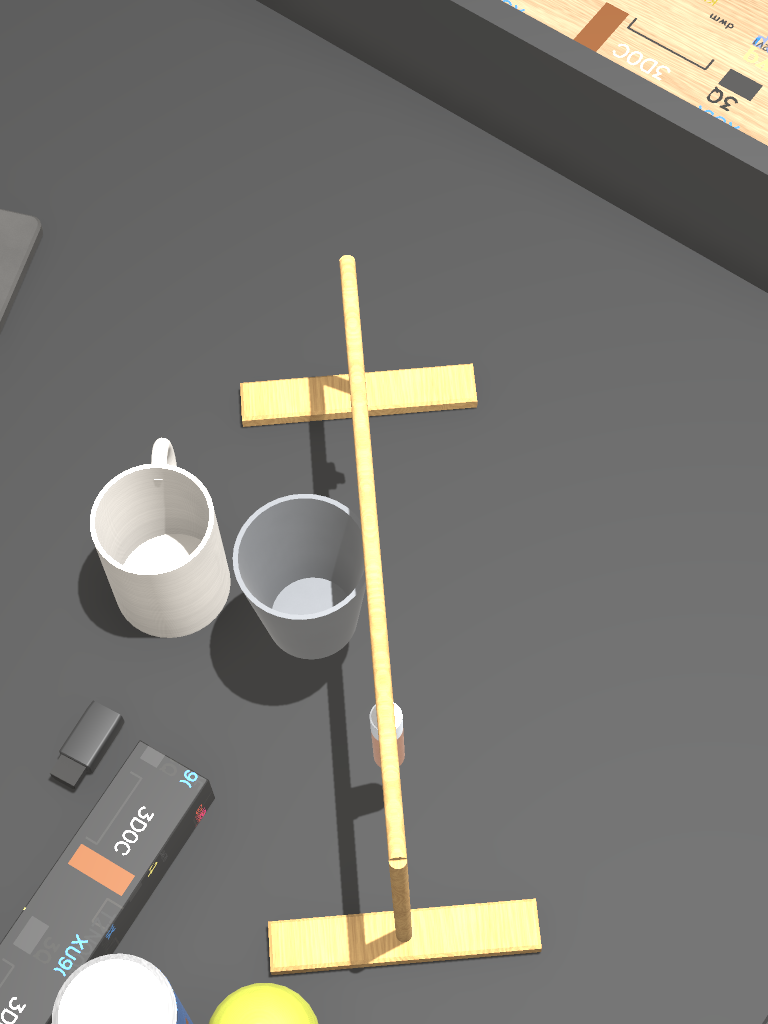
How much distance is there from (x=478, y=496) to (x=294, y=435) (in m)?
0.133

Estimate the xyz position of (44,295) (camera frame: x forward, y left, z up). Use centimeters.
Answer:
(133.1, 24.1, 15.4)

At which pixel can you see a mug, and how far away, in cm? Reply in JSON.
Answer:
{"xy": [157, 537], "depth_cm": 123.8}

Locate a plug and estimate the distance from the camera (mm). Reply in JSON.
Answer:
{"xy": [87, 744], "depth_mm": 1163}

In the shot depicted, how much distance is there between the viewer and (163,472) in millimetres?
1161

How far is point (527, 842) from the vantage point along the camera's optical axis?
44.93 inches

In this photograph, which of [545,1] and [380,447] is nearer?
[380,447]

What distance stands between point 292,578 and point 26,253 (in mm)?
341

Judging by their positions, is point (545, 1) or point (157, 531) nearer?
point (157, 531)

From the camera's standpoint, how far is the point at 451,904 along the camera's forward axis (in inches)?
44.30

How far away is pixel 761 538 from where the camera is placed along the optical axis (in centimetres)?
122.9

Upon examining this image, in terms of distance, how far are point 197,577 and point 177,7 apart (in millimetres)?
525

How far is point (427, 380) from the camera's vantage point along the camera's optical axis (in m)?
1.276

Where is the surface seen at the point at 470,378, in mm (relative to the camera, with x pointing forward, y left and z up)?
(1276, -59, 91)

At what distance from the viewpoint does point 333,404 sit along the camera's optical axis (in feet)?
4.167

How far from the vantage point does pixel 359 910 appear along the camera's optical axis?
3.692 feet

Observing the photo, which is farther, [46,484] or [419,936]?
[46,484]

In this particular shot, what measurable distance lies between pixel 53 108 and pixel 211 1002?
0.681 metres

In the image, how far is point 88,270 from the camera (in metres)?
1.340
